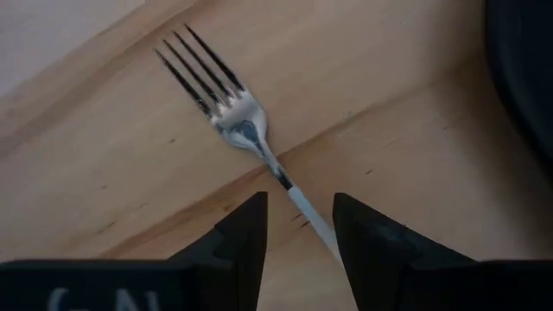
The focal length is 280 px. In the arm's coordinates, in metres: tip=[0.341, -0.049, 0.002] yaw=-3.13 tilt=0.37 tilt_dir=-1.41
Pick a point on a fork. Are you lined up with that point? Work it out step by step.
Fork: pixel (233, 121)
Going straight down, the gripper lands at: (303, 202)
Gap right in the picture ~ -0.031 m
Gap up in the picture ~ 0.036 m
Picture right, in the arm's axes = (cos(yaw), sin(yaw)) = (cos(-3.13), sin(-3.13)) = (-1.000, -0.012)
Picture up, in the arm's axes = (-sin(yaw), cos(yaw)) = (0.012, -1.000)
Move = gap right * picture right + gap up * picture up = -0.031 * (-1.000, -0.012) + 0.036 * (0.012, -1.000) = (0.031, -0.036) m
Goal = tip + move = (0.341, -0.049) + (0.031, -0.036) = (0.372, -0.085) m
Length of the move = sqrt(0.031**2 + (-0.036)**2) = 0.048 m
Lined up (within 0.02 m)? 0.048 >= 0.02, so no
